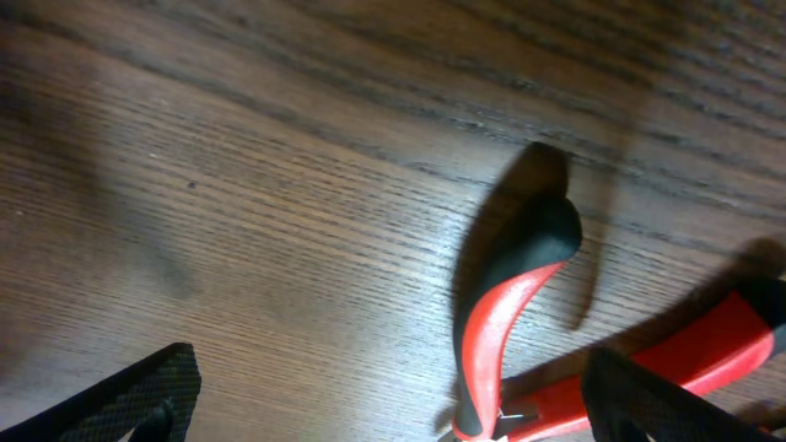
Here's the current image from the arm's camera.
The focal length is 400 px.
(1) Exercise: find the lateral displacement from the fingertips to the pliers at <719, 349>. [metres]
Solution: Right: 0.073 m
